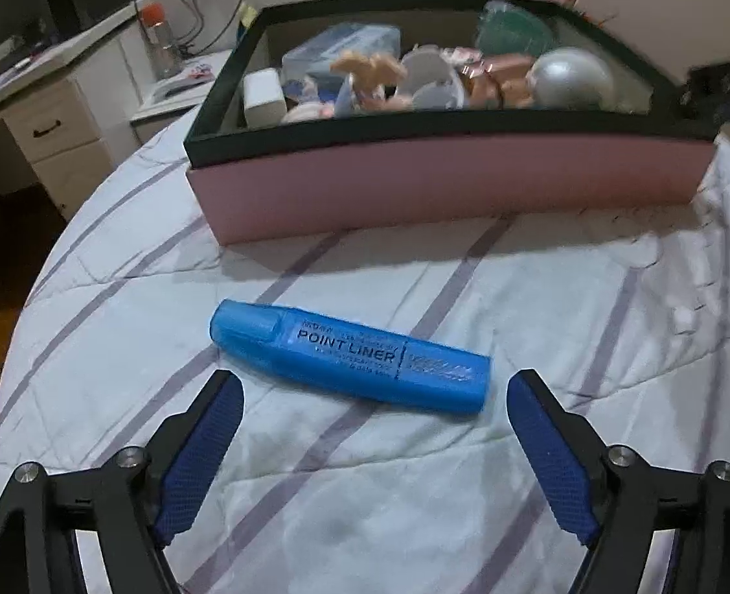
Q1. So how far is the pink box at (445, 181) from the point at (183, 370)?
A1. 0.135 m

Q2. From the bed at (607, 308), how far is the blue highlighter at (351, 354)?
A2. 0.108 m

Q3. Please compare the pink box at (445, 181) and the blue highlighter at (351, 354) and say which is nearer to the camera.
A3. The blue highlighter

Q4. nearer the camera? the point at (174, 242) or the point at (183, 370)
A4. The point at (183, 370)

